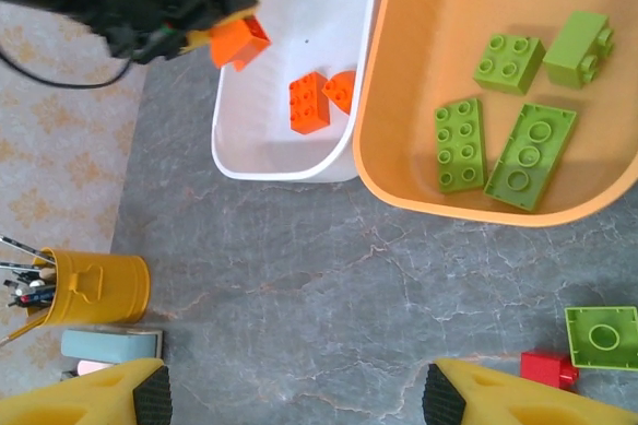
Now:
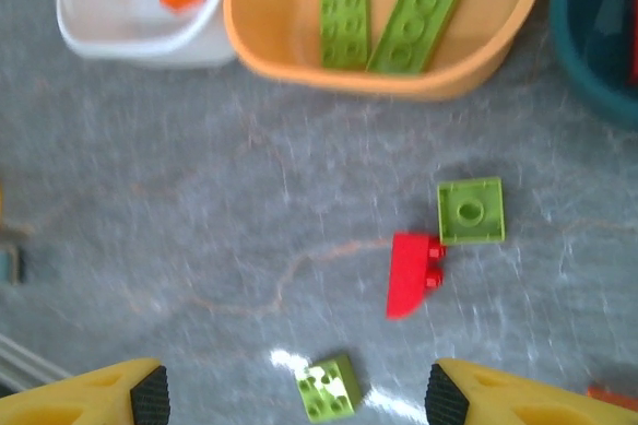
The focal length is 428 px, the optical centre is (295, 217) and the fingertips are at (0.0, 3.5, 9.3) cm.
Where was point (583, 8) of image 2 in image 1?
out of view
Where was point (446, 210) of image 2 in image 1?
[576, 331]
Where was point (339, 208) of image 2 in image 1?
[460, 318]
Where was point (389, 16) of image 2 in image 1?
[504, 145]
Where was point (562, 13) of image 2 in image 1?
out of view
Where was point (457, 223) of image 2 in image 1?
[589, 345]
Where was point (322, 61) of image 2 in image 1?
[440, 183]
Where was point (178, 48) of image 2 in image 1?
[310, 176]
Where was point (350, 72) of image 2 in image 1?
[467, 198]
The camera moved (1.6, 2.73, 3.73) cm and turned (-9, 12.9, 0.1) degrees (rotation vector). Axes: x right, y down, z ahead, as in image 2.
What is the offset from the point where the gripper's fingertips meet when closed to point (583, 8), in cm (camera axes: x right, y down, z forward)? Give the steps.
Match in image 1: out of view, so can't triangulate
Depth by eye ~ 20.8 cm
Right of the camera ~ 14.2 cm
Down from the camera ~ -10.3 cm
From the fingertips = (right, down, depth) - fingertips = (14.2, -10.3, 20.8) - (0.0, 3.5, 9.3) = (14.2, -13.8, 11.5) cm
Between the fingers? no
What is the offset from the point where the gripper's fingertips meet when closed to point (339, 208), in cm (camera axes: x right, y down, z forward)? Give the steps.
Match in image 1: (460, 318)
Lens distortion: small
With the camera's turn undone = (460, 318) rotated by (9, -12.9, -0.1) degrees = (354, 245)
Shift in y = 245 - 208 = 37 px
Pixels from centre = 245 - 217 = 28 px
Depth = (focal length * move down - pixels from centre * move ahead) / shift = (428 * 2.73 - 28 * 3.73) / 37 = (1168.44 - 104.44) / 37 = 1064 / 37 = 28.8 cm
Right of the camera = (x - centre x) * depth / focal length = (339 - 295) * 28.8 / 428 = 3.0 cm
Down from the camera = (y - centre y) * depth / focal length = (208 - 217) * 28.8 / 428 = -0.6 cm
From the fingertips = (right, down, depth) - fingertips = (3.0, -0.6, 28.8) - (0.0, 3.5, 9.3) = (3.0, -4.1, 19.5) cm
Between the fingers? no
